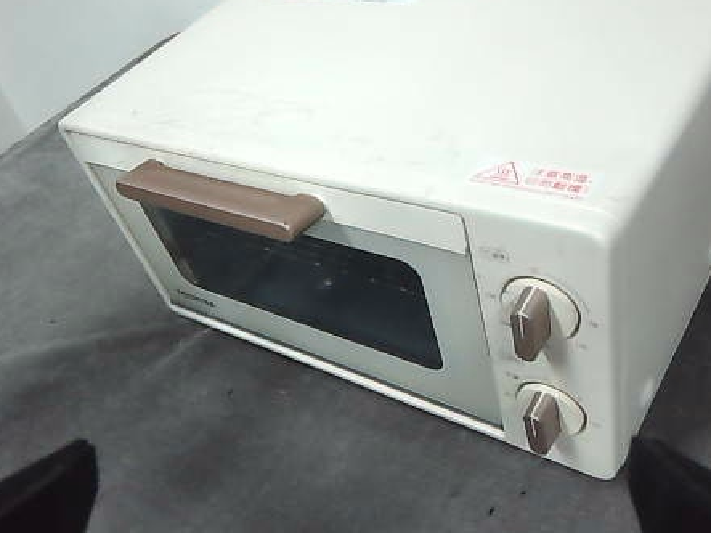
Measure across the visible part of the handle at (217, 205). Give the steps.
Real span ~ 2.4 cm
Endpoints: (214, 222), (223, 181)
Span in pixels = sqrt((223 - 214)**2 + (222 - 181)**2) = 42 px
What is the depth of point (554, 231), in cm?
28.6
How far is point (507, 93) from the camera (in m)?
0.360
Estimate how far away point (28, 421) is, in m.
0.562
